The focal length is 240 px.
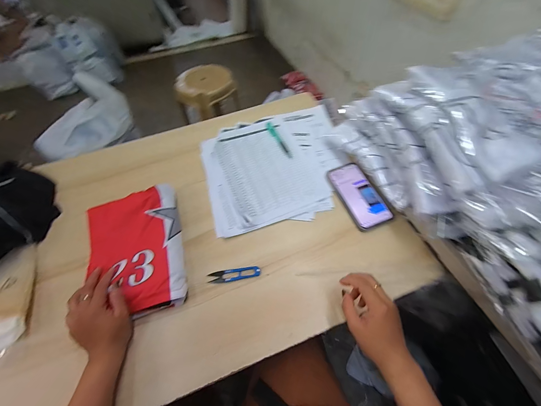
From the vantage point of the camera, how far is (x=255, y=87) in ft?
6.663

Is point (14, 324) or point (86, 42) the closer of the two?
point (14, 324)

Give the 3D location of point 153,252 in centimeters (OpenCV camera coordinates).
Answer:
(-22.1, 9.3, 45.6)

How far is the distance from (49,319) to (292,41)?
2.404 metres

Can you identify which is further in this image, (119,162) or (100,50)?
(100,50)

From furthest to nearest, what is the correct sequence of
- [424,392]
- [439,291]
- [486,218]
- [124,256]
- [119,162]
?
[439,291] > [119,162] > [124,256] > [486,218] > [424,392]

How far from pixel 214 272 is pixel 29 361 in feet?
1.125

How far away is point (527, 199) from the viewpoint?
0.325 metres

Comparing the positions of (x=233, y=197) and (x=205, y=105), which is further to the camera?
(x=205, y=105)

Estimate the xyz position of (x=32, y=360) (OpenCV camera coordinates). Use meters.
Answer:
(-0.415, 0.274, 0.421)

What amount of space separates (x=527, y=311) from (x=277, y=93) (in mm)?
1829

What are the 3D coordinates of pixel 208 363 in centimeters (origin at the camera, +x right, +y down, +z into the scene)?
(-10.3, 26.5, 40.0)

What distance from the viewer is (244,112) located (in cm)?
69.3

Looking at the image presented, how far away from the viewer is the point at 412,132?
428 millimetres

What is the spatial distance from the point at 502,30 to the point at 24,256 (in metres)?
1.348

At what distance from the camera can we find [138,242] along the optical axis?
46.2 cm

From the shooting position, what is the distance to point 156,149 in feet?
2.143

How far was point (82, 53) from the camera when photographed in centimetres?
202.3

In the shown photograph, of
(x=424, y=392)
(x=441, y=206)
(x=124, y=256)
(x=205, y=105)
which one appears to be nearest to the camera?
(x=424, y=392)

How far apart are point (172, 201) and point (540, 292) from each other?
610mm

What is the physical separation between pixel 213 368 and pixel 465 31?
1.214 meters

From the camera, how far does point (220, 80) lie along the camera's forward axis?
1358 mm

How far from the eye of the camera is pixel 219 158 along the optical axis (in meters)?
0.605
